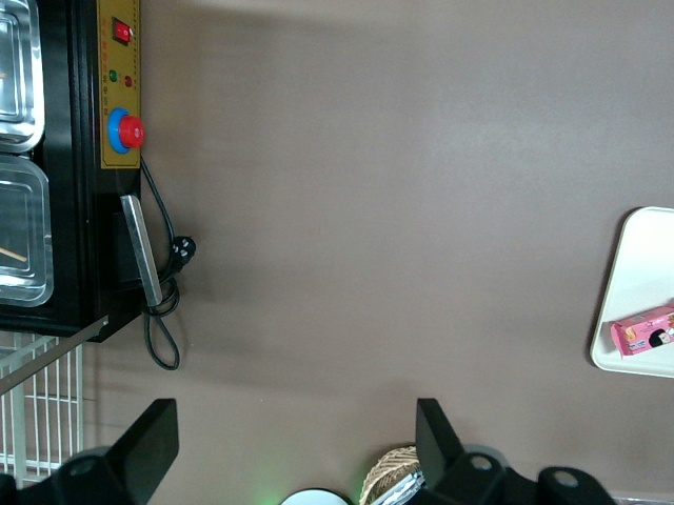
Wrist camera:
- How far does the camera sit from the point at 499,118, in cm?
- It's 56.0 centimeters away.
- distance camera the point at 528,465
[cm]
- The point at 528,465 sits about 69.7 centimeters away.
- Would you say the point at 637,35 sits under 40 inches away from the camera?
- Yep
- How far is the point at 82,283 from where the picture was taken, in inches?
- Around 18.9 inches.
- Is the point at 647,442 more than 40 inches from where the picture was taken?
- Nope
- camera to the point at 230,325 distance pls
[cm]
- It's about 64.5 centimeters away.
